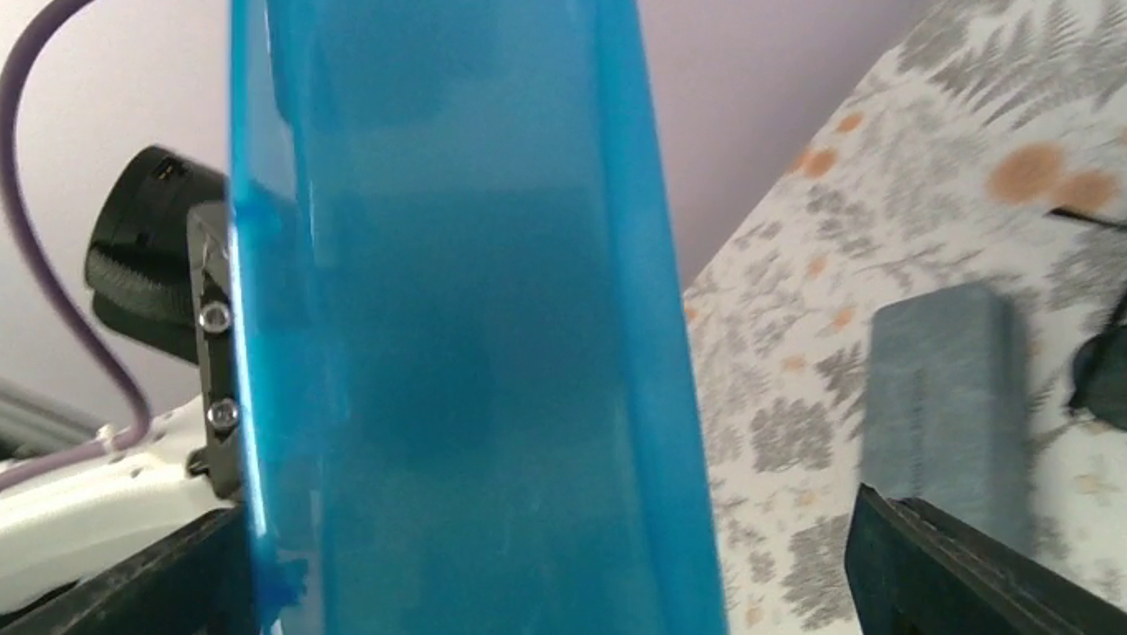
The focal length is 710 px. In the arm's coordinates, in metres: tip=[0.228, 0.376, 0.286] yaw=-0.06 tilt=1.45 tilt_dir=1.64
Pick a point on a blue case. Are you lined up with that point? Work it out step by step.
Blue case: at (476, 477)
Spot straight below the gripper: below the image
Offset right in the image ≈ -0.001 m
Offset up in the image ≈ 0.004 m
Image right, in the arm's axes = (cos(yaw), sin(yaw)) = (cos(-0.06), sin(-0.06)) = (0.998, -0.060)
Image up, in the arm's axes = (-sin(yaw), cos(yaw)) = (0.060, 0.998)
Move = offset right · image right + offset up · image up = -0.001 · (0.998, -0.060) + 0.004 · (0.060, 0.998) = (-0.001, 0.004) m
Target = tip + move = (0.228, 0.376) + (-0.001, 0.004) = (0.227, 0.380) m
Distance to move = √((-0.001)² + 0.004²) = 0.004 m
Lined up (within 0.02 m)? 0.004 < 0.02, so yes
